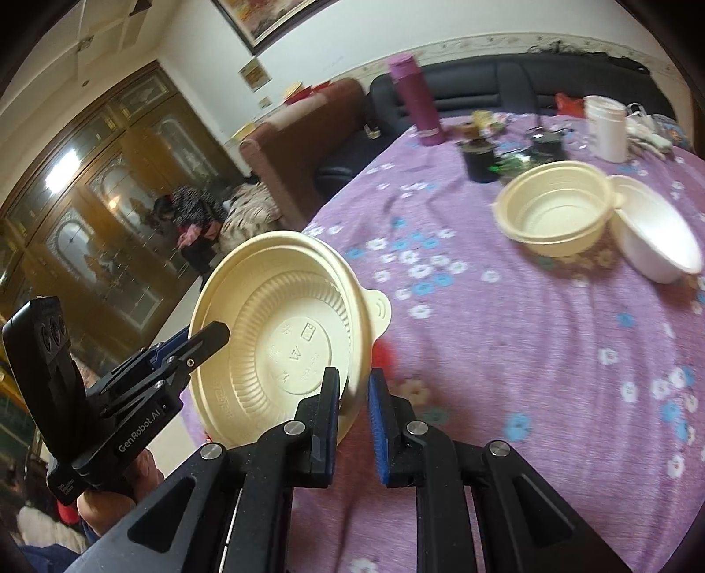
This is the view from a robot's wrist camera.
- Assess if point (171,305) is at a larger distance from the camera than point (405,328).
- yes
- Depth reading at point (554,342)? Report lengths in m. No need to be exact.
- 0.2 m
- closest to cam between point (155,301) and point (251,211)?
- point (251,211)
- From where this photo was taken, how far away is point (148,316)? Report lengths in m. No need to be exact.
- 2.5 m
- Determine whether point (405,478) is positioned at a distance of less than 0.05 m from the camera.
- no
